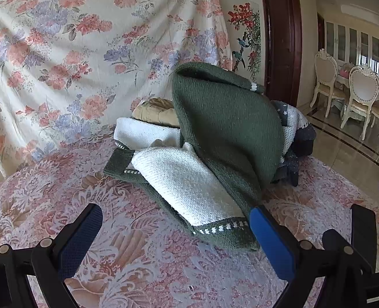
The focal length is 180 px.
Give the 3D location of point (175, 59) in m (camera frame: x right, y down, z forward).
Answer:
(-0.063, -0.455, 0.776)

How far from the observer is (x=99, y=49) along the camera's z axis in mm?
567

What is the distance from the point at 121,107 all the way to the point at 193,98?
60.6 cm

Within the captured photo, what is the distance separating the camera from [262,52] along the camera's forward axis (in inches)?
47.72

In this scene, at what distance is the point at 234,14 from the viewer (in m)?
0.899

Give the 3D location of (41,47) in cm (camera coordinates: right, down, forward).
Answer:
(-55.6, -41.2, 41.1)

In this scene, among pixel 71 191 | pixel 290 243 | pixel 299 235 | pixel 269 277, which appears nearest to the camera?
pixel 290 243

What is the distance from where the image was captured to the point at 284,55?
1558mm

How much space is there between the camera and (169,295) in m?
0.165

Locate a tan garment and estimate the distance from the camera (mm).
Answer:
(155, 110), 382 mm

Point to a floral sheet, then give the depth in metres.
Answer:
[91,41], 0.530 metres

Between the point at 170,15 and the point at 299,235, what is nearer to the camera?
the point at 299,235

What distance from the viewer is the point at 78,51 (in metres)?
0.519

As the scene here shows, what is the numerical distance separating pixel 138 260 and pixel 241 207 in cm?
15.3

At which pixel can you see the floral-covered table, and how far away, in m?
(127, 272), 0.189 m

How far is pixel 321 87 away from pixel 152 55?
2.817 meters

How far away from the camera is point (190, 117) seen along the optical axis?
243 mm

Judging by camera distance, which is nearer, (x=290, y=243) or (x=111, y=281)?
(x=290, y=243)

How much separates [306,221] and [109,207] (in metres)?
0.333

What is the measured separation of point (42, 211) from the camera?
0.263 m
